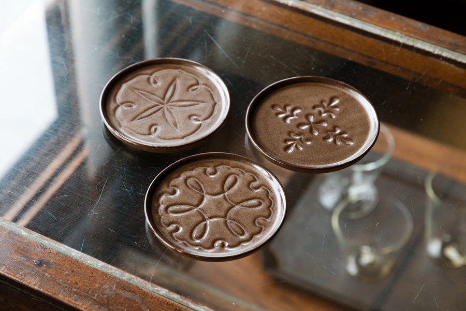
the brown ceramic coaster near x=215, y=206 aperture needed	4.3 in
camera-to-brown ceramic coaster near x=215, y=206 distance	26.3 in
